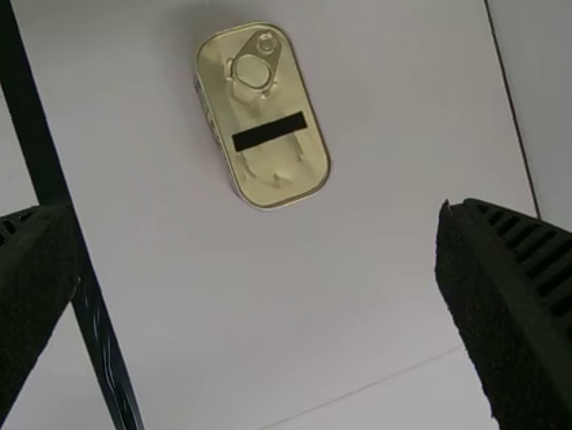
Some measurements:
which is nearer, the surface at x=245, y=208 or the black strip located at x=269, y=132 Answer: The black strip located at x=269, y=132 is closer to the camera.
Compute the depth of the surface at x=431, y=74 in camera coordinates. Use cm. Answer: I'd say 36.1 cm.
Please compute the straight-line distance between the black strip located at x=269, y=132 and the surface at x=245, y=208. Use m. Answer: approx 0.064 m
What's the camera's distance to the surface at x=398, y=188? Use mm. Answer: It's roughly 362 mm from the lens.
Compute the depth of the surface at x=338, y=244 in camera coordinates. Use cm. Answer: It's about 35.5 cm away.
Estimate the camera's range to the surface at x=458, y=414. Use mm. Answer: That's 382 mm.
